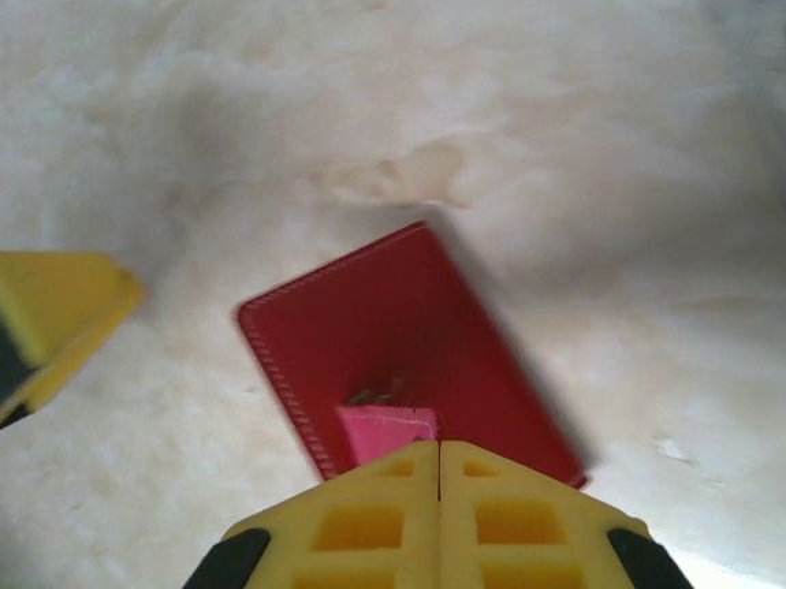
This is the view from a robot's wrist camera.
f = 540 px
Q1. In this image, how far are the gripper's fingertips from the red card holder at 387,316 in mm? Just the number.
A1. 88

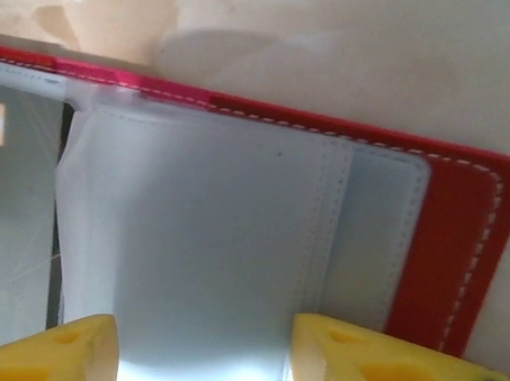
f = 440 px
Q2. In this image, how far are the gripper's fingertips from the red card holder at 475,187 in mm? Just the number.
A2. 60

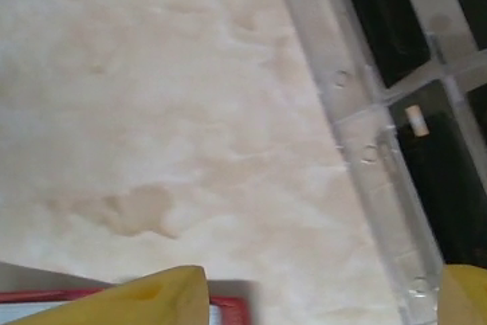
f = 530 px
Q3. In this image, how far are the gripper's fingertips from the dark card at 383,8 in mm? Just the number.
A3. 111

